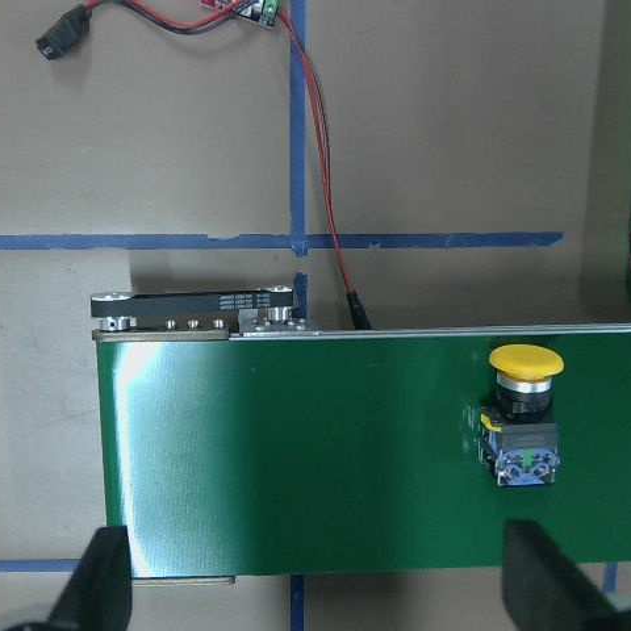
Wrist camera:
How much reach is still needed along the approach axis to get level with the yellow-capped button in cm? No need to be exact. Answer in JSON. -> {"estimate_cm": 19}
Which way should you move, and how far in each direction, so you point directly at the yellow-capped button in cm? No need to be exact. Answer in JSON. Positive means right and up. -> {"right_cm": 14, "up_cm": 1}
